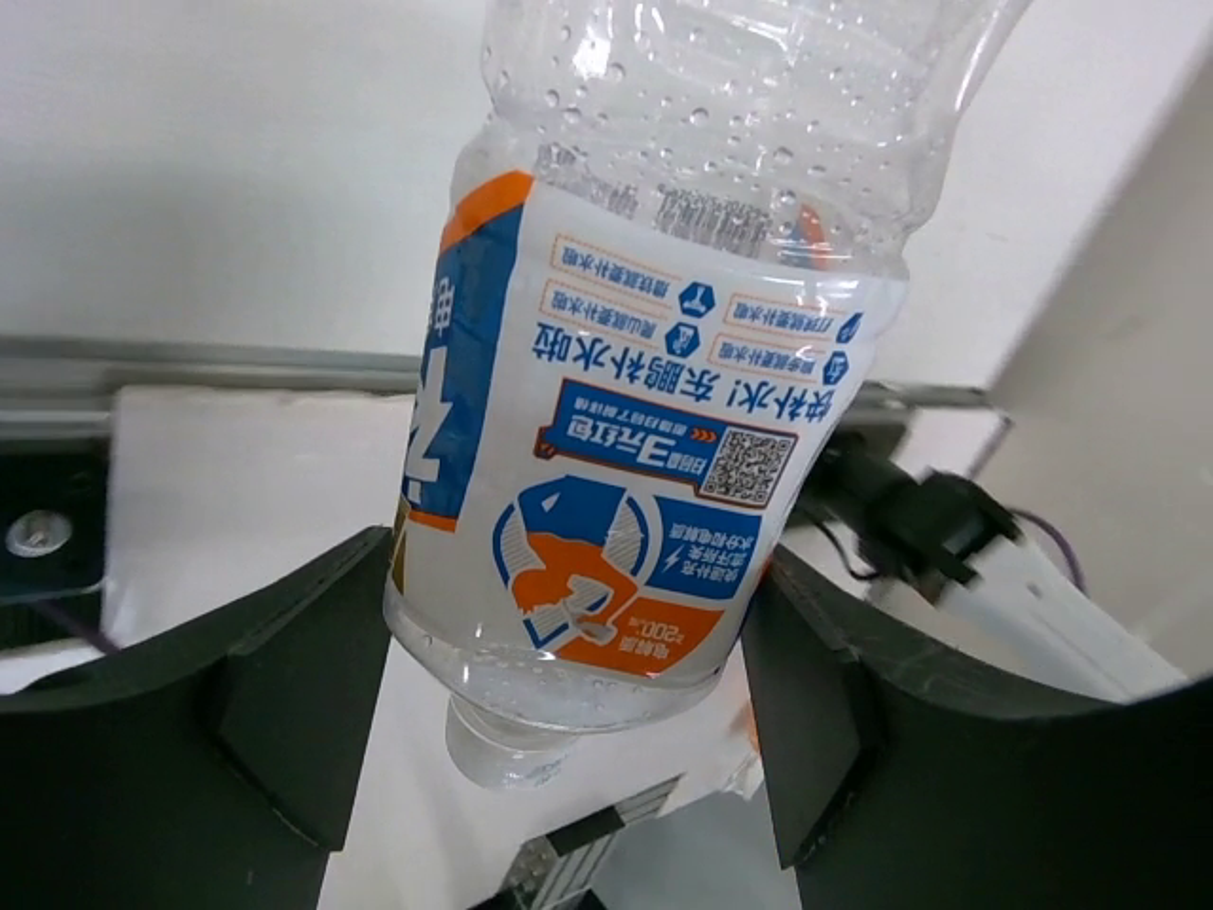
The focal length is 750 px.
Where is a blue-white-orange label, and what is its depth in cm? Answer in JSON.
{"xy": [633, 393], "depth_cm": 9.9}
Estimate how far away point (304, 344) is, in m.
0.30
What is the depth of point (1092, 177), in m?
0.59
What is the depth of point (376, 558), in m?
0.13
